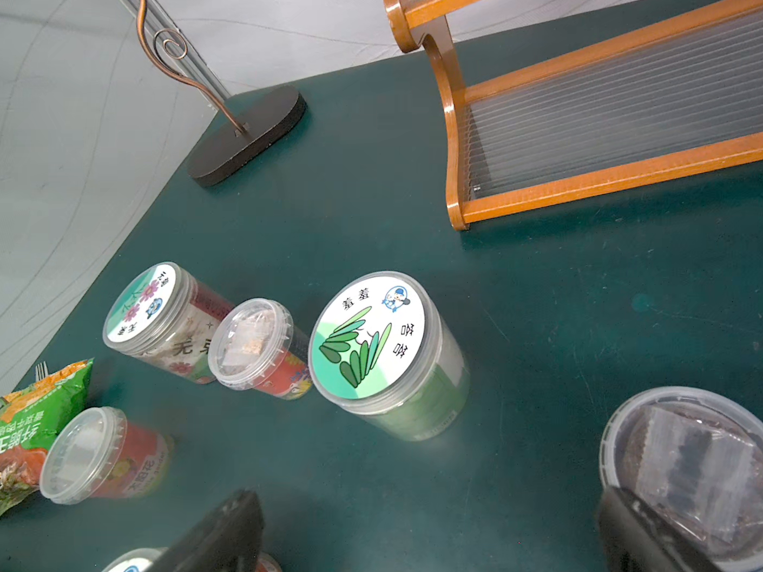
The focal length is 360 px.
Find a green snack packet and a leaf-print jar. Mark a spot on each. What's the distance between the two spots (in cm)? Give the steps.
Green snack packet: at (6, 458), depth ≈ 37.1 cm
Leaf-print jar: at (388, 363), depth ≈ 20.8 cm
Gap in the image plane ≈ 42.3 cm
Depth gap = 37.1 - 20.8 = 16.3 cm
Straight-line distance = √(gap in the image plane² + depth gap²) = √(42.3² + 16.3²) = 45.3 cm
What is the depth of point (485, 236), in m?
0.34
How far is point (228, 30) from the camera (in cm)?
70.4
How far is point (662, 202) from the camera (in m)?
0.29
